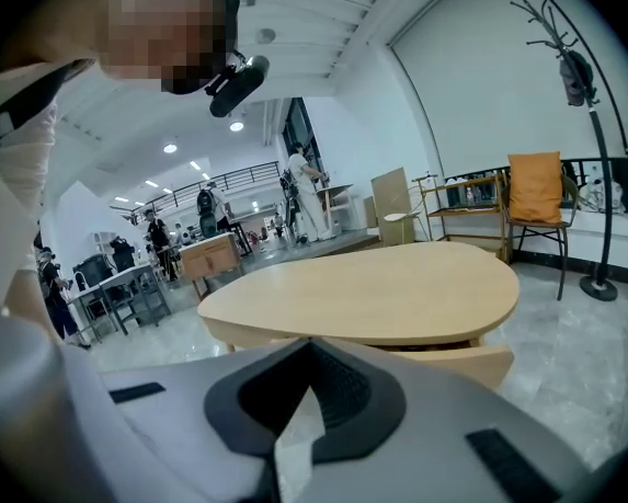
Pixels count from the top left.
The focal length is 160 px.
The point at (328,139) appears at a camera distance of 2.97 meters.
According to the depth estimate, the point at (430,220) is 1.60 meters from the camera.
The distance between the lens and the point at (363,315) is 0.29 meters.
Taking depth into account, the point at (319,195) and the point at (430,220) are 1.61 meters apart.
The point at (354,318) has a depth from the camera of 0.29 meters.
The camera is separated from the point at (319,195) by 2.56 meters.
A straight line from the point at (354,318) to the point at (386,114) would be 2.35 meters long.
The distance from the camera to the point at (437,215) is 1.27 meters.
